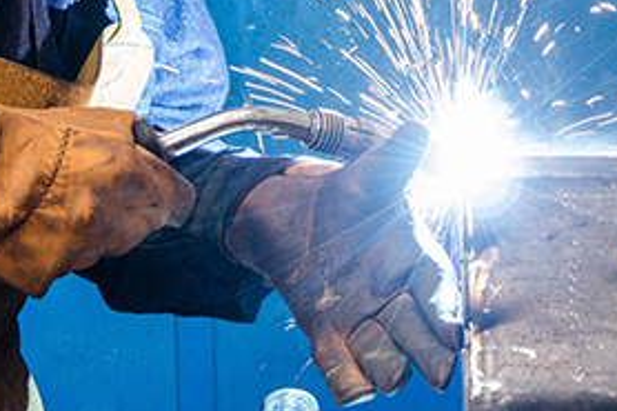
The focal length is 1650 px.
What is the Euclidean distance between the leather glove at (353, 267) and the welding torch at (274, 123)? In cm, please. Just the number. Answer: 11.0
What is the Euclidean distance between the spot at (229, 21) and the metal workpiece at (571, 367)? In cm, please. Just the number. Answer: 71.6
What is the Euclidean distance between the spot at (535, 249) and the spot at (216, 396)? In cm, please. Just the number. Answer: 77.6
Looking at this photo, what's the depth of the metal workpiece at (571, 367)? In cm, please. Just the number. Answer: 89.6
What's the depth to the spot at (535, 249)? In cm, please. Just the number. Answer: 92.8
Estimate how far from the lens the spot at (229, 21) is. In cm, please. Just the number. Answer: 157.2
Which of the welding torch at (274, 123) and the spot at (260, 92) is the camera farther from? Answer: spot at (260, 92)
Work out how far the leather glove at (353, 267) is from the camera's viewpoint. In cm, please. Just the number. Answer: 106.8
